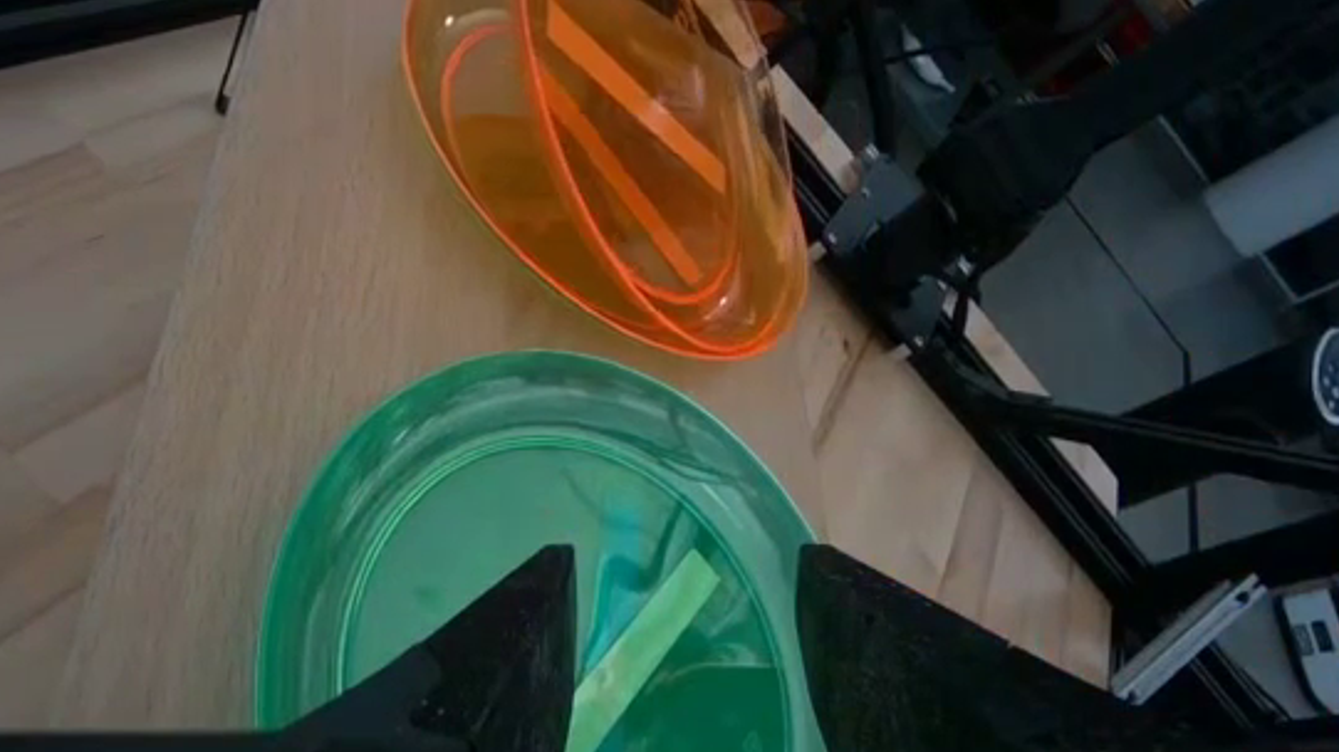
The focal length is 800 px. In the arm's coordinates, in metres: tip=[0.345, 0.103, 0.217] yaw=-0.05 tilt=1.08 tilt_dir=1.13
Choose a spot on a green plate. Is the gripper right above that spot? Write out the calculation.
Green plate: pixel (533, 451)
Where the gripper would land: (464, 714)
Gap right in the image ~ 0.009 m
Gap up in the image ~ 0.064 m
Image right, in the arm's axes = (cos(yaw), sin(yaw)) = (cos(-0.05), sin(-0.05)) = (0.999, -0.050)
Image up, in the arm's axes = (-sin(yaw), cos(yaw)) = (0.050, 0.999)
Move = gap right * image right + gap up * image up = 0.009 * (0.999, -0.050) + 0.064 * (0.050, 0.999) = (0.012, 0.063) m
New position = tip + move = (0.345, 0.103) + (0.012, 0.063) = (0.357, 0.166) m
Distance to move = sqrt(0.012**2 + 0.063**2) = 0.064 m
Lined up (within 0.02 m)? 0.064 >= 0.02, so no
